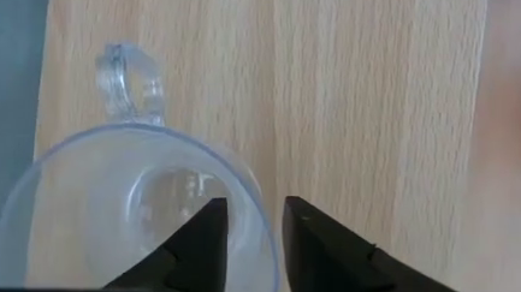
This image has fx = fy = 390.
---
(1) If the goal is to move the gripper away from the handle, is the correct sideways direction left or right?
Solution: Right.
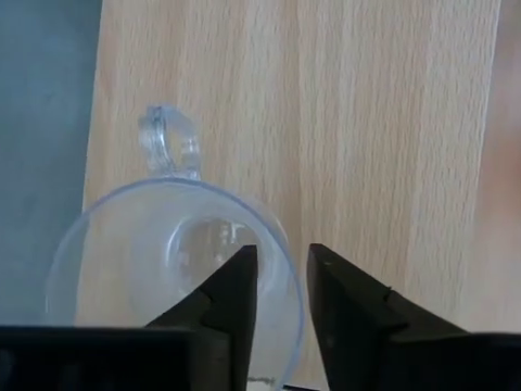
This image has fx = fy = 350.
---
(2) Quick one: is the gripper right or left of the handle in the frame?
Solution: Right.
